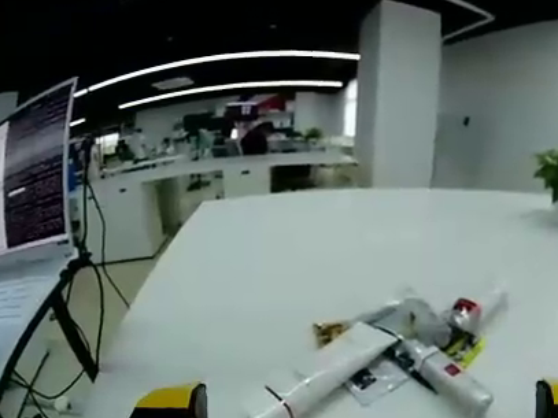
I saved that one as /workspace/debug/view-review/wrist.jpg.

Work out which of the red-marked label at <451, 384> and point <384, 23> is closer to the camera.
red-marked label at <451, 384>
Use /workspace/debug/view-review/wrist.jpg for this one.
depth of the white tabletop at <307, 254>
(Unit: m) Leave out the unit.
0.587
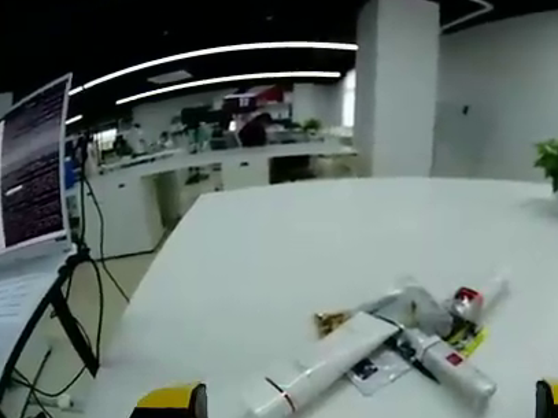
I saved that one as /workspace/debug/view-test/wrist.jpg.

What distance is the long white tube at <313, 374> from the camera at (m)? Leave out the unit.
0.234
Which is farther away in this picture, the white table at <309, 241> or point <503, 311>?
white table at <309, 241>
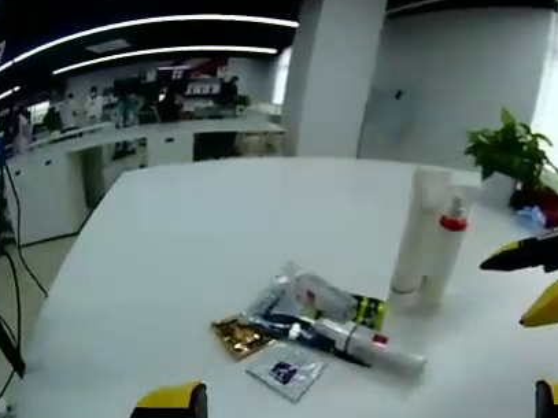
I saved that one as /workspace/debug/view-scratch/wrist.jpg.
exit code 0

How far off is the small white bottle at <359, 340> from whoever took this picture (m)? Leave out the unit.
0.254
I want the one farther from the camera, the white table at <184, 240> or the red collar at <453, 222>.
white table
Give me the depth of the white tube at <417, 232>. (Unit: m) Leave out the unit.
0.295
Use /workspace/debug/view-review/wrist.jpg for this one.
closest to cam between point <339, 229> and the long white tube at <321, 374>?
long white tube at <321, 374>
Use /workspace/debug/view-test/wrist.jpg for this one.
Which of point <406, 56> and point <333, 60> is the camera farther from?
point <333, 60>
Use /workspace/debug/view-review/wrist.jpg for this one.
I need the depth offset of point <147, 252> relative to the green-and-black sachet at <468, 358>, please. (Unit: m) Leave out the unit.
2.265
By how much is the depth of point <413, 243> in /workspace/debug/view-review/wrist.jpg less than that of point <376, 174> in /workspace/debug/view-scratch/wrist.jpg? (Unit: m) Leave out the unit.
0.465
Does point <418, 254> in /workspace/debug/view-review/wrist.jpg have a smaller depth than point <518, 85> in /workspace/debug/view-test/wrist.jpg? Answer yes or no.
Yes.
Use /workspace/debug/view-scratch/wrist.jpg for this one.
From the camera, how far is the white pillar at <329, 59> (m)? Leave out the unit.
2.568
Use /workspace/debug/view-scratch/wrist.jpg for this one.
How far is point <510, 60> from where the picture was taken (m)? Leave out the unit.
1.722
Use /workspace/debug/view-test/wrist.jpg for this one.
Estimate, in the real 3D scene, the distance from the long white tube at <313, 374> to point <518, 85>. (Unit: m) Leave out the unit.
3.079
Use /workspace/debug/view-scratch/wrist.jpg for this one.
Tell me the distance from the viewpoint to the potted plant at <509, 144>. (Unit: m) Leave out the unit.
0.822
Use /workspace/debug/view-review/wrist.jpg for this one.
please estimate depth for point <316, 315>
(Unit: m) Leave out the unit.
0.380
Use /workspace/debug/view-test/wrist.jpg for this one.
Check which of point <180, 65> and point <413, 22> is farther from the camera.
point <180, 65>
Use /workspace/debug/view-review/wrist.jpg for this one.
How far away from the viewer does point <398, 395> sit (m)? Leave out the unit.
0.226
